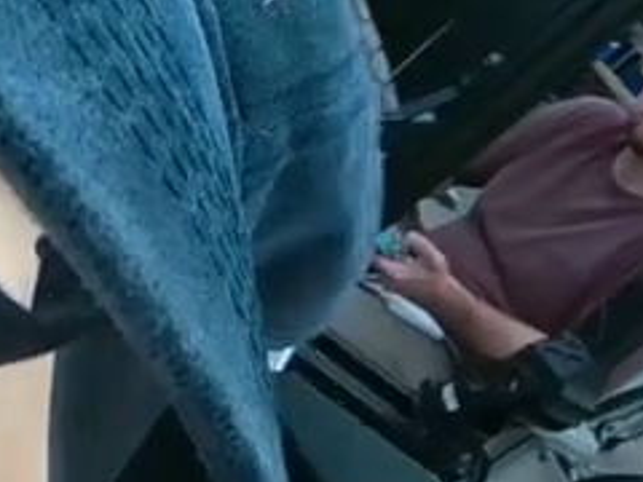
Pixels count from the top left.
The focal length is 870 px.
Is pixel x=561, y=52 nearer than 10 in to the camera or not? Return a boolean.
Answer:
False
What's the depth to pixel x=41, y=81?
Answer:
~70 mm.
